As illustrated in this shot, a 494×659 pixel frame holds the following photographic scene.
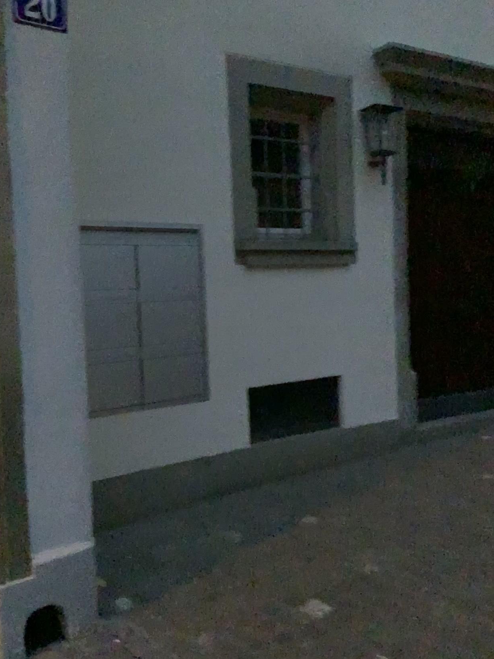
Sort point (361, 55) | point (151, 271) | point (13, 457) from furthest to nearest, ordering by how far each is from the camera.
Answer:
point (361, 55)
point (151, 271)
point (13, 457)

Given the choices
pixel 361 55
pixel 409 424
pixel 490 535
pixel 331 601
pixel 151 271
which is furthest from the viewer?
pixel 409 424

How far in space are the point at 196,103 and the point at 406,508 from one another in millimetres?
2569

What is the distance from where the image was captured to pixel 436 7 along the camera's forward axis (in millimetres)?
4522

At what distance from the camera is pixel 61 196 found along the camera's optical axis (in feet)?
7.80

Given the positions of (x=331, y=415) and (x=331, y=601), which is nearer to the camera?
(x=331, y=601)

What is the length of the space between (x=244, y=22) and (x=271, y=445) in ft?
8.60

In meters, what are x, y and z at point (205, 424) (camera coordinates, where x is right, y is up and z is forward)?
(-0.25, -0.56, 3.76)

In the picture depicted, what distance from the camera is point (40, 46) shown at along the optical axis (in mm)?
2280

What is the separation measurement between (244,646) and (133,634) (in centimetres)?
43

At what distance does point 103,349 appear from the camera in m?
3.37

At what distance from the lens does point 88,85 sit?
3292 mm

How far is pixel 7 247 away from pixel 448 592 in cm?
222

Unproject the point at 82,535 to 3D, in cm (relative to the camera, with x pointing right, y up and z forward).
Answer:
(-64, -79, 246)

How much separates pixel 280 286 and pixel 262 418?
2.79 feet

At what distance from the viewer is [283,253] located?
397 cm

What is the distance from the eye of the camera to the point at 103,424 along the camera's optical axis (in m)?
3.37

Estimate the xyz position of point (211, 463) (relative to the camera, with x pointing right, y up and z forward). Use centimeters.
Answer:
(-21, -79, 379)

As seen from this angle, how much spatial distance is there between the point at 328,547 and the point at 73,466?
1.33 meters

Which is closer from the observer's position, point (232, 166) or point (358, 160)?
point (232, 166)

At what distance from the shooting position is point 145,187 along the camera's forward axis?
137 inches

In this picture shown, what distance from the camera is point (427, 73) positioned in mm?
4467
